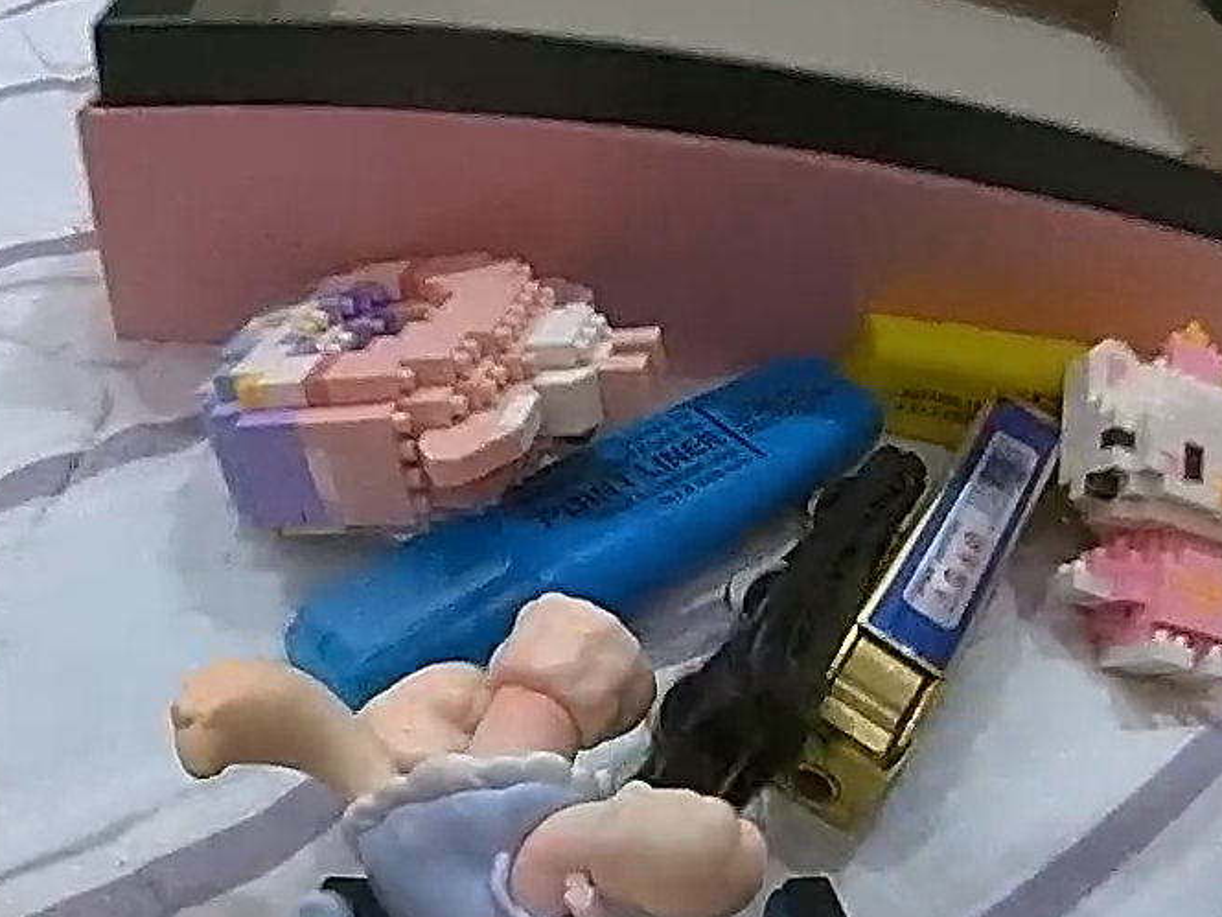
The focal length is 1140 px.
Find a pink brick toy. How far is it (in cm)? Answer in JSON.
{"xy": [392, 398], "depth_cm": 13.8}
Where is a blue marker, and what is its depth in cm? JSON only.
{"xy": [668, 490], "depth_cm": 15.8}
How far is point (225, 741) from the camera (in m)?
0.104
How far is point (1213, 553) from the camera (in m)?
0.161
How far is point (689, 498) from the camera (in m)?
0.158
